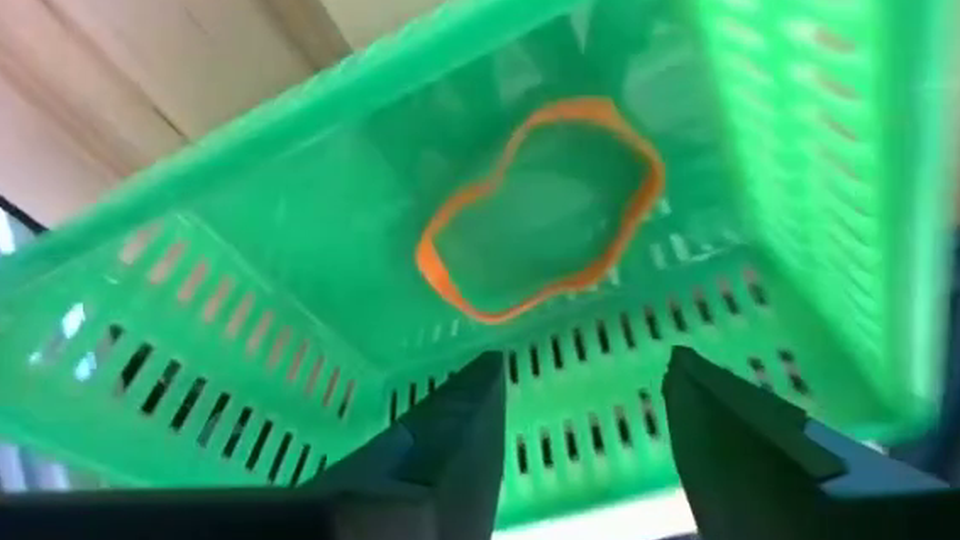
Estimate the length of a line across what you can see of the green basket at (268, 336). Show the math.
Real span ~ 12.5 cm
Edges: (21, 250), (947, 250)
Span in pixels = 947 - 21 = 926 px
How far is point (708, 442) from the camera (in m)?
0.08
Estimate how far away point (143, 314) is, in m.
0.12
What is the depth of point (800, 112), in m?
0.09
